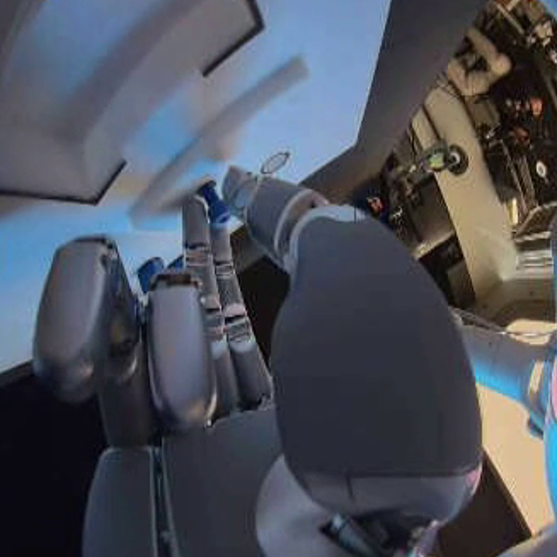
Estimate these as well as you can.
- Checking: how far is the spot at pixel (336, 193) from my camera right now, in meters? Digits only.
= 0.427
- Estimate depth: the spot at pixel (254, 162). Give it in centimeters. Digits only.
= 13.7
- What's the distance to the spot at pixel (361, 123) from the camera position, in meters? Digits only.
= 0.188
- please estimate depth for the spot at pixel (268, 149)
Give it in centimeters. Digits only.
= 13.2
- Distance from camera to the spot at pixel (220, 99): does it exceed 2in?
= Yep.
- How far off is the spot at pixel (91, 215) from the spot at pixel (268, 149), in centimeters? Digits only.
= 10.3
